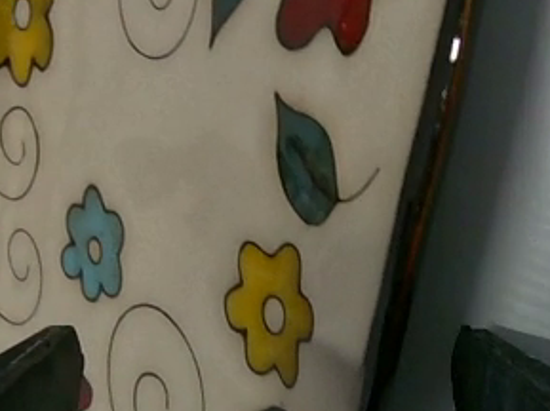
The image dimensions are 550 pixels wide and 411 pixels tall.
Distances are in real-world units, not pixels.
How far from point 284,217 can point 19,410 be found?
0.245ft

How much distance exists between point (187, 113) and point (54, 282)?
90 mm

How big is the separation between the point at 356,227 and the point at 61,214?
0.13 metres

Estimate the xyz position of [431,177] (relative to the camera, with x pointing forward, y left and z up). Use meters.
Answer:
(0.133, -0.028, 0.005)

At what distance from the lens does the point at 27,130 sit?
0.25 m

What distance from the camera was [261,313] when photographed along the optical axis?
0.574ft

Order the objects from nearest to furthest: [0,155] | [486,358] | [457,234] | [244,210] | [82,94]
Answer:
[486,358]
[457,234]
[244,210]
[82,94]
[0,155]

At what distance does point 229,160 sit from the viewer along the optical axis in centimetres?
18.2

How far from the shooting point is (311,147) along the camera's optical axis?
15.9 centimetres

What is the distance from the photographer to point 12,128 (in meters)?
0.26

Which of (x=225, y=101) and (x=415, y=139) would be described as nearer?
(x=415, y=139)

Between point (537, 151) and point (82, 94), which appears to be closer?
point (537, 151)

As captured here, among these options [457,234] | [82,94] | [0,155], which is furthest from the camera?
[0,155]

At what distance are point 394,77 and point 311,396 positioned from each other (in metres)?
0.07

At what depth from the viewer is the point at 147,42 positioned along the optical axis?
0.660ft

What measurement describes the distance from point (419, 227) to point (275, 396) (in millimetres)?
60

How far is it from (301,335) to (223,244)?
3.4 centimetres

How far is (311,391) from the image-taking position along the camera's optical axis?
160mm

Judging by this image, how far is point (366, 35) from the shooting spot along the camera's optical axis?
0.14m

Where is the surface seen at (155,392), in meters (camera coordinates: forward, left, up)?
(0.209, 0.034, -0.053)

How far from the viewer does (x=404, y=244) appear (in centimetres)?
13.7

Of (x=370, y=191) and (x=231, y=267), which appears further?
(x=231, y=267)

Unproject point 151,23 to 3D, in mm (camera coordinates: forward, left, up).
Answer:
(199, 33, 48)
